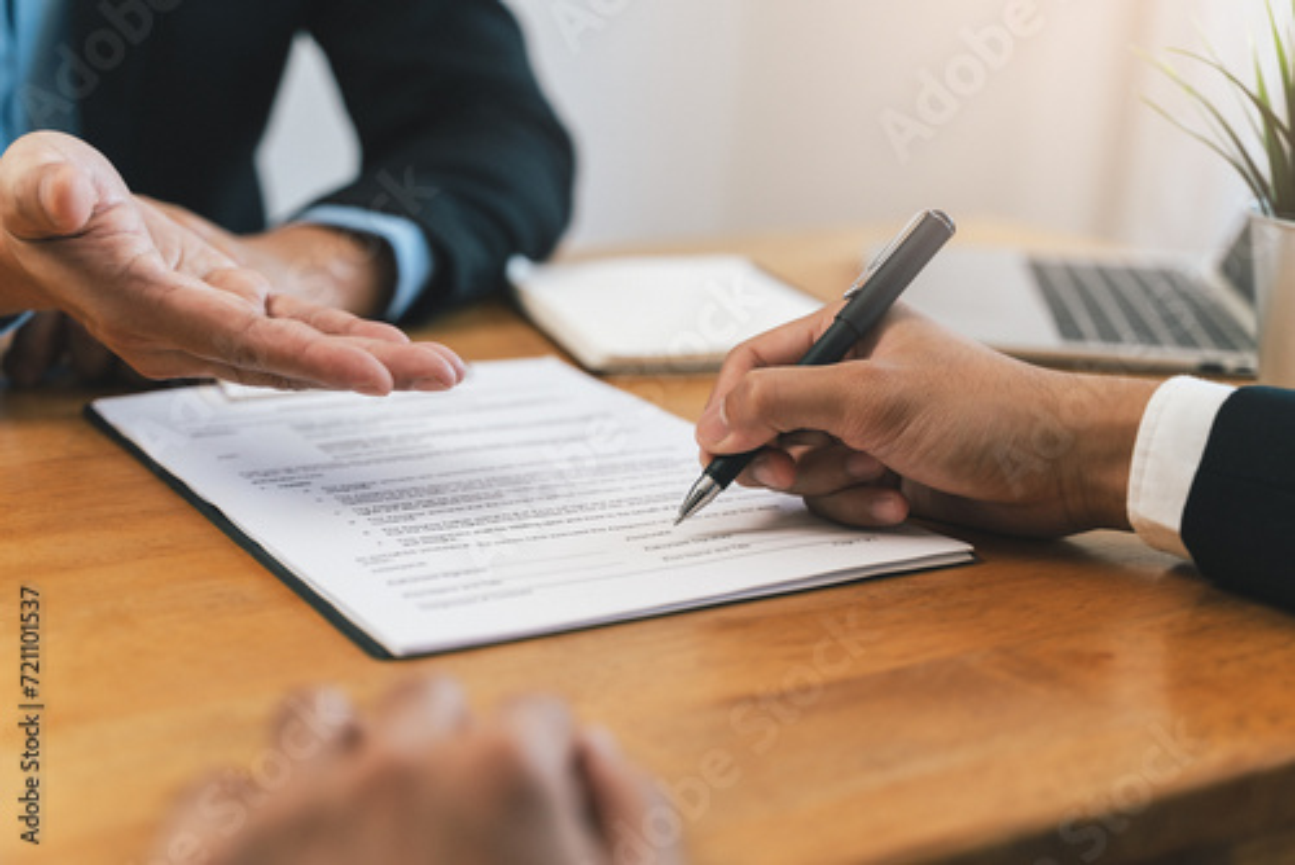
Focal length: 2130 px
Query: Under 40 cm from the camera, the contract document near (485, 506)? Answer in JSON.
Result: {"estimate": false}
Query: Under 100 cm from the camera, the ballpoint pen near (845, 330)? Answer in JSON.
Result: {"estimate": true}
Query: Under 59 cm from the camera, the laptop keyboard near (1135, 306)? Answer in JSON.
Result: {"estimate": false}
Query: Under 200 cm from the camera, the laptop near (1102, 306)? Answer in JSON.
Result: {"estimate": true}
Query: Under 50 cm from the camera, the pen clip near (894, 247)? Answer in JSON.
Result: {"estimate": false}
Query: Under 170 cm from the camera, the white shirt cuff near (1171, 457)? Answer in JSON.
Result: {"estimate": true}
